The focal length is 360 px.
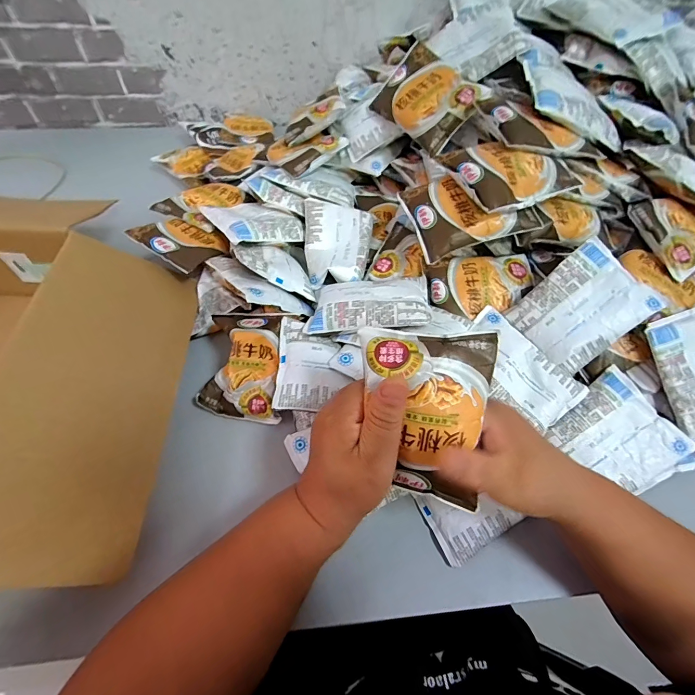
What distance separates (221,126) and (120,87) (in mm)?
200

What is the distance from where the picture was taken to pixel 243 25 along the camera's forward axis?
1.950 ft

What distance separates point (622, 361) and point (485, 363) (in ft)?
0.76

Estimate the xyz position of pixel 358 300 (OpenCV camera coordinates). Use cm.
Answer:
(1.1, -4.7, 36.2)

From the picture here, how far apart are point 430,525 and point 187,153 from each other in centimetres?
65.5

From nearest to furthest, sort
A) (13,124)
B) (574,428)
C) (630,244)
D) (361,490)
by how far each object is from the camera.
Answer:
(361,490) < (574,428) < (630,244) < (13,124)

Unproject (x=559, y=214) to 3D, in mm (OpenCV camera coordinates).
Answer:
(230, -144, 390)

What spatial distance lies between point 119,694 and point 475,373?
0.975 ft

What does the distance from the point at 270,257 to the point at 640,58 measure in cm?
48.3

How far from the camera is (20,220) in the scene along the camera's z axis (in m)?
0.42

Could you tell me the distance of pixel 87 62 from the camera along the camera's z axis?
0.61m

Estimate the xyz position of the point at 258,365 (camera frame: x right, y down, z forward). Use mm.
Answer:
(-91, 18, 367)

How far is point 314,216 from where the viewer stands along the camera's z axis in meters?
0.44

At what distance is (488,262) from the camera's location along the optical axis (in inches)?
16.32

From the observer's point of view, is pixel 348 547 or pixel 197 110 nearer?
pixel 348 547

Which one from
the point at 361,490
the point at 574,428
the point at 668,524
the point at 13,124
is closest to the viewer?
the point at 361,490

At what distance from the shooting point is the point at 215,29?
0.59 meters

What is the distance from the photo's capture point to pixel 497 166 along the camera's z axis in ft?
1.20

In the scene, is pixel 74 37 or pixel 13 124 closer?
pixel 74 37

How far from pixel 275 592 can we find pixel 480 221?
0.38 metres

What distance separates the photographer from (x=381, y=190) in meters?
0.54

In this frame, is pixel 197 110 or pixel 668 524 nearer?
pixel 668 524

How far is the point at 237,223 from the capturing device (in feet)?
1.35
